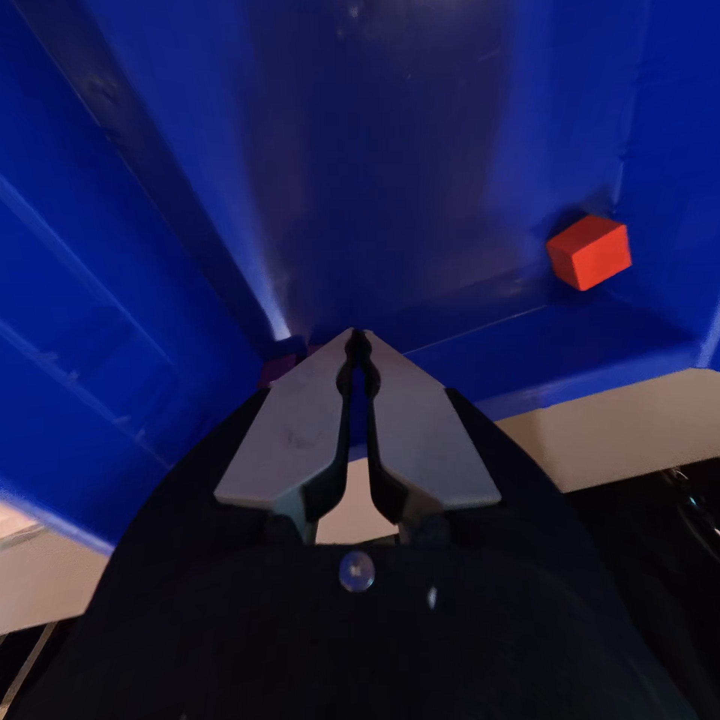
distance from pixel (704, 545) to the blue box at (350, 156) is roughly 55.3 centimetres
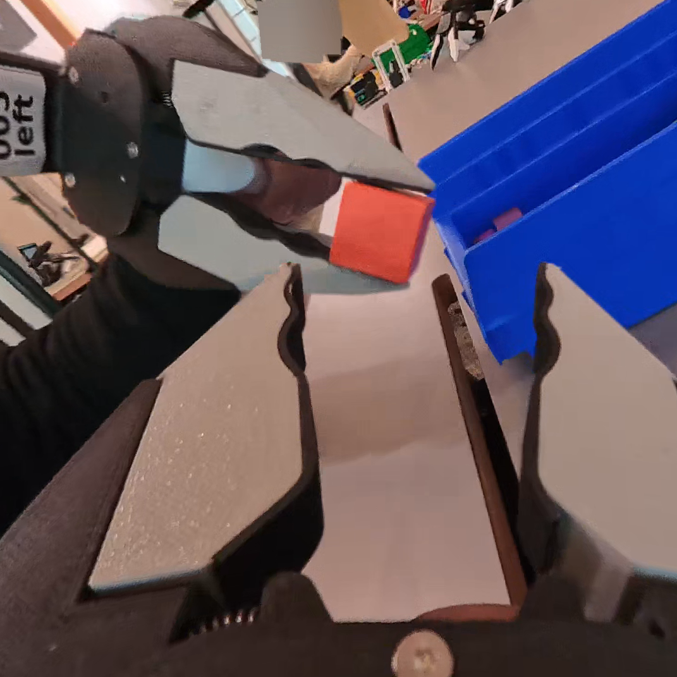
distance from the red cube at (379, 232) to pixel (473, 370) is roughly 22.4 centimetres
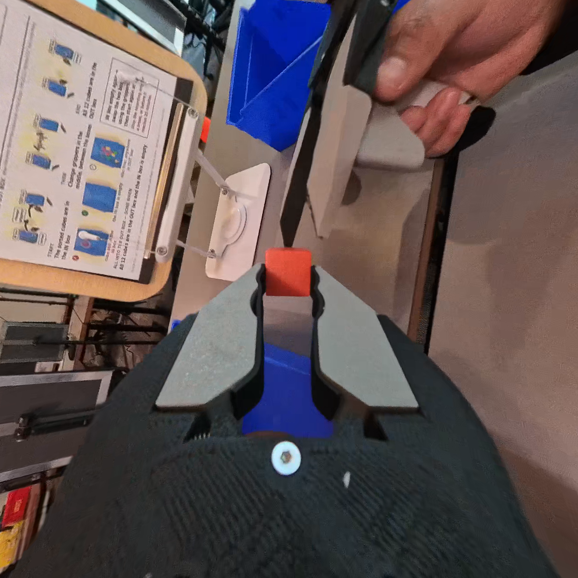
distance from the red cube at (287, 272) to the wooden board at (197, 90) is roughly 37.1 centimetres
